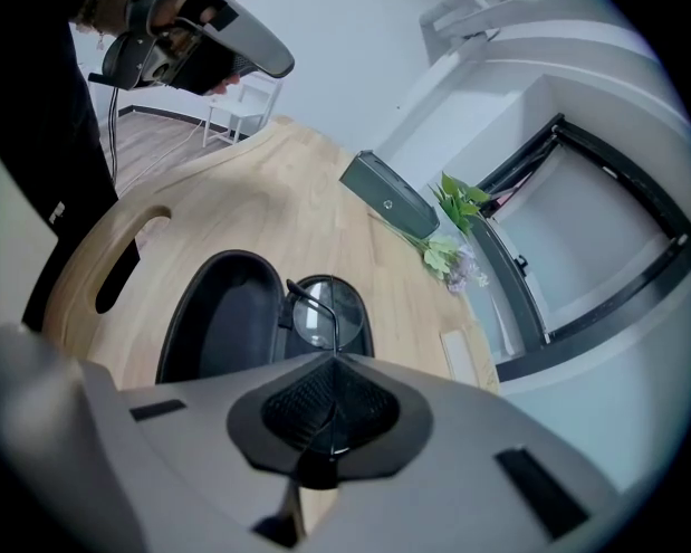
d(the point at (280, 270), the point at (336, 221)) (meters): 0.140
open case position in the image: (219, 318)
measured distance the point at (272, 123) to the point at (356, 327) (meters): 0.564
